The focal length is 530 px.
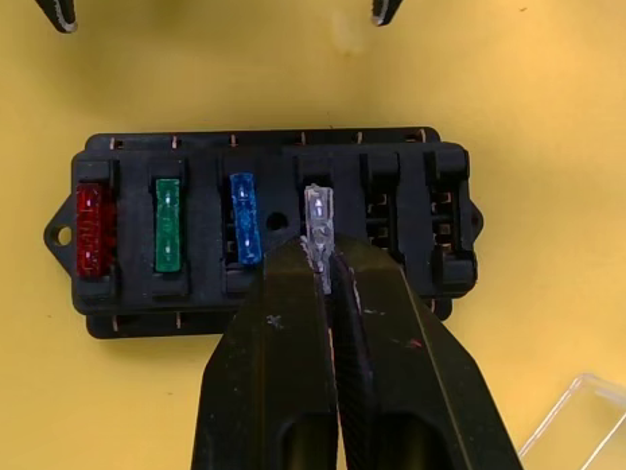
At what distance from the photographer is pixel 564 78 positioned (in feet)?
0.53

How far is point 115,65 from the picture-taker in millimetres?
138

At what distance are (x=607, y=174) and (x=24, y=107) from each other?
17.0 centimetres

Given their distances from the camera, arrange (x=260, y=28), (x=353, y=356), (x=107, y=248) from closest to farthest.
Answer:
(x=353, y=356), (x=107, y=248), (x=260, y=28)

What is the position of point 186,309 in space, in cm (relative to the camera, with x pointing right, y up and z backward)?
(-2.9, -1.7, -12.0)

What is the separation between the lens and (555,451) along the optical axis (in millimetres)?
152

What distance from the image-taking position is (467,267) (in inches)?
5.03

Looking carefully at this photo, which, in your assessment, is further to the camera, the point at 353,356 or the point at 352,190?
the point at 352,190

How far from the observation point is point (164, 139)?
0.427 feet

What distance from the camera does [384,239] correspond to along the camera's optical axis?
12.9 centimetres

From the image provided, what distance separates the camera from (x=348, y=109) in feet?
0.49

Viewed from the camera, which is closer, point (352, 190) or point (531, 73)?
point (352, 190)

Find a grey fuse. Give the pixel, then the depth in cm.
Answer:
(318,222), 10.4 cm

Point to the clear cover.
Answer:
(614, 442)

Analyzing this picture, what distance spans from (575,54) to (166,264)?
137 mm

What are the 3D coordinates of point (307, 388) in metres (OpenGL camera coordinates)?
(-0.001, -0.017, -0.060)

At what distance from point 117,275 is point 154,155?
0.095ft

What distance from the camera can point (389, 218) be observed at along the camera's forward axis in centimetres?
12.7
